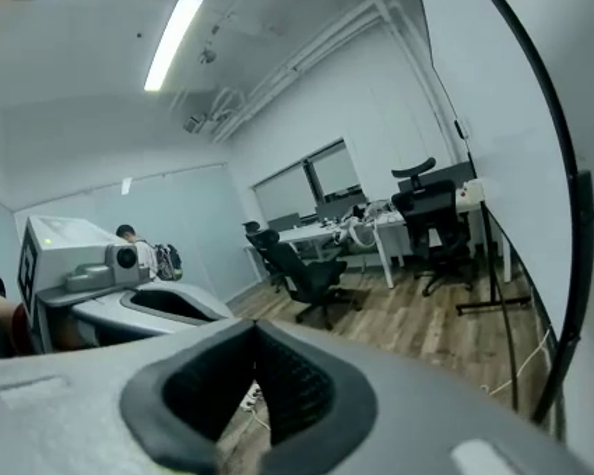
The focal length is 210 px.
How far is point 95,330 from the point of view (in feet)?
0.311

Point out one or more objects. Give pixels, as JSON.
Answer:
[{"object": "wooden floor", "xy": [438, 313]}]

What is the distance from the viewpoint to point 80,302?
10.3 cm

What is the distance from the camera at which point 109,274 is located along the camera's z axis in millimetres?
133

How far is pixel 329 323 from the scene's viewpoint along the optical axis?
5.797 ft
